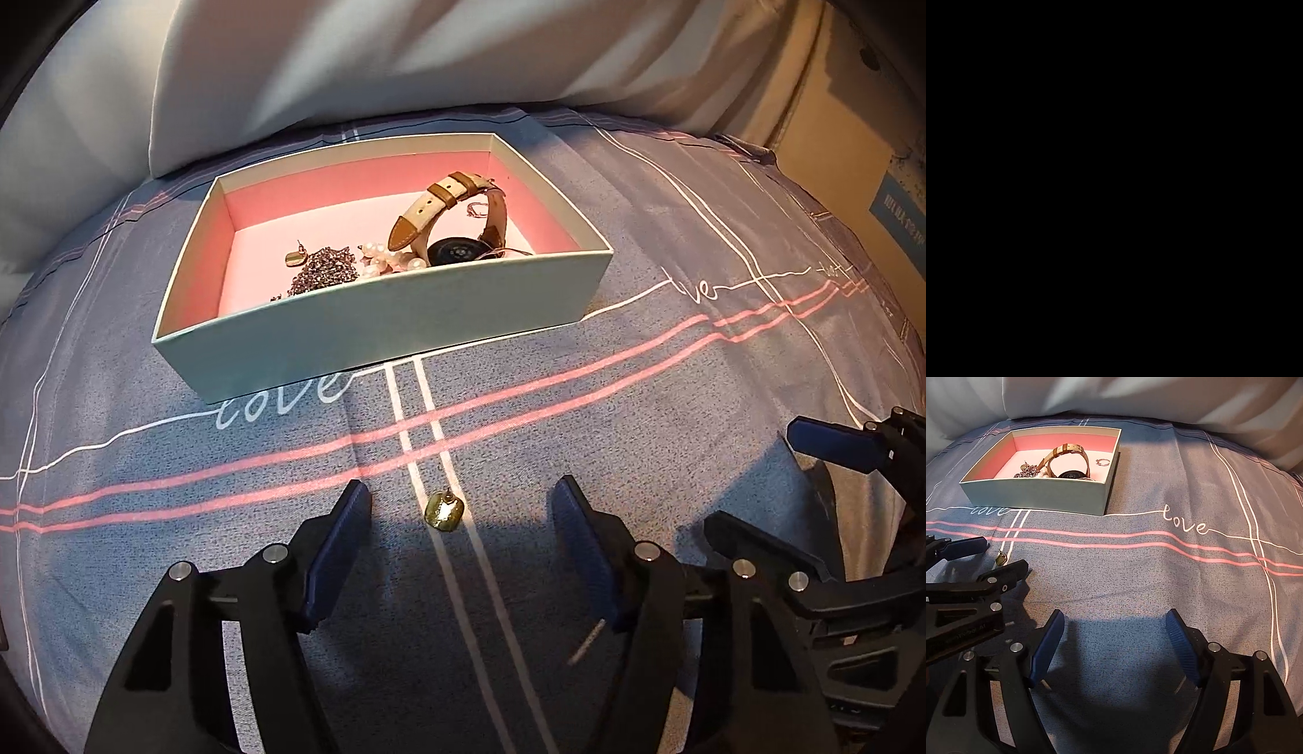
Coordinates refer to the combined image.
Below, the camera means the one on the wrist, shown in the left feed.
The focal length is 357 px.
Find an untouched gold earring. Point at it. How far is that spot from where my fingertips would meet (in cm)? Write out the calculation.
Where the fingertips would meet: pixel (461, 483), depth ≈ 13.1 cm
Untouched gold earring: pixel (444, 512), depth ≈ 12.7 cm
Ahead = object depth − fingertip depth = 12.7 − 13.1 = -0.4 cm
Right of the fingertips ≈ -0.6 cm
Down from the fingertips ≈ 1.0 cm
Distance = √(ahead² + right² + down²) = √((-0.4)² + (-0.6)² + 1.0²) = 1.2 cm
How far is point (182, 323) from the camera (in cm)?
12.1
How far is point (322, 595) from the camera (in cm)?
7.0
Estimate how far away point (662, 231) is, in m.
0.23
